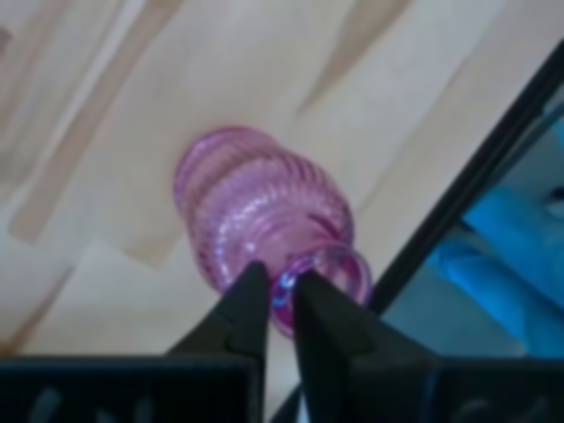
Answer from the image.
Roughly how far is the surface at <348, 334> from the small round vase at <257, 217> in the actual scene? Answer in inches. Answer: 2.2in.
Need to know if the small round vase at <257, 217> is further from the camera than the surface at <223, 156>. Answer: No.
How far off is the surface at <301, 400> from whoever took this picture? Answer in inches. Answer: 11.6in.
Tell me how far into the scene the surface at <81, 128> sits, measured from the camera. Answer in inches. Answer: 8.0in.
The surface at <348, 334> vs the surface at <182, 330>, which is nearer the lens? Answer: The surface at <348, 334>.
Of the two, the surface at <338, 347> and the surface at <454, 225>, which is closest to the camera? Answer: The surface at <338, 347>.
